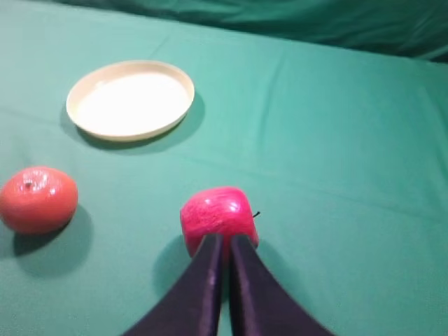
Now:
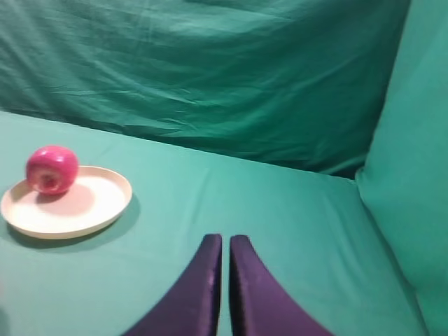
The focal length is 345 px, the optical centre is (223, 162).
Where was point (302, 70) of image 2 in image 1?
out of view
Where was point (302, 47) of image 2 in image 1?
out of view
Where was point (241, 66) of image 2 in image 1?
out of view
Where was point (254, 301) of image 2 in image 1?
on the gripper
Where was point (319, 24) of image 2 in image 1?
out of view
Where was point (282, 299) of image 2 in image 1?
on the gripper
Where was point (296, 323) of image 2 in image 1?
on the gripper
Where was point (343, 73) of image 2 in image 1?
out of view
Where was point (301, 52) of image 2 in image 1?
out of view
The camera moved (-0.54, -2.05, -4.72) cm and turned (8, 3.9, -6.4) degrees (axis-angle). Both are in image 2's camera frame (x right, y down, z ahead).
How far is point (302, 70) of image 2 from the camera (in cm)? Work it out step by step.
Match in image 1: out of view, so can't triangulate
Estimated depth ≈ 63.5 cm
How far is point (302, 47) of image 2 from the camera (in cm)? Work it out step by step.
Match in image 1: out of view, so can't triangulate
Estimated depth ≈ 61.6 cm
